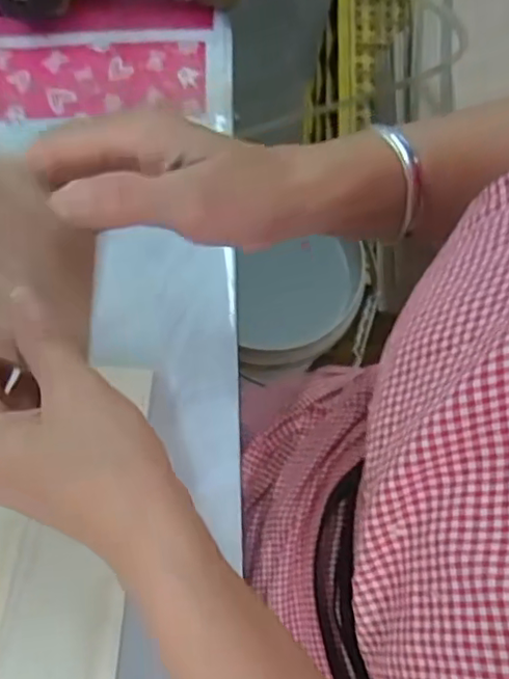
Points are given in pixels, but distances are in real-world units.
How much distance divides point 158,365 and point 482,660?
295mm

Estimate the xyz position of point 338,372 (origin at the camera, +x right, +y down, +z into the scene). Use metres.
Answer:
(0.066, 0.032, 0.519)

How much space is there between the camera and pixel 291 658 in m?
0.229

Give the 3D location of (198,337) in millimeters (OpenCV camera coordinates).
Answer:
(-41, 3, 440)

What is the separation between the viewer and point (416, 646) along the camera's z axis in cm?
19.7

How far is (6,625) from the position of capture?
0.302 m

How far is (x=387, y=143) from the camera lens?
0.345 m

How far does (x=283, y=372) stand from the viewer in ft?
2.672

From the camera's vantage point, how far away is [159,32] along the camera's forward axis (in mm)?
545

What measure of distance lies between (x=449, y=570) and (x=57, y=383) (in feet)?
0.527

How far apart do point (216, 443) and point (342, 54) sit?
83.4cm

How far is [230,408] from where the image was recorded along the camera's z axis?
16.85 inches

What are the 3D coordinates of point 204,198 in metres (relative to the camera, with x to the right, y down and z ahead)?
(-0.025, -0.060, 0.294)

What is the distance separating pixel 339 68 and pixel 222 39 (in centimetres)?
58.6

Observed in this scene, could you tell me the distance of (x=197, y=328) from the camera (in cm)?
44.3

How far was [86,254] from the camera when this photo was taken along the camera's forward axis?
31.7 centimetres
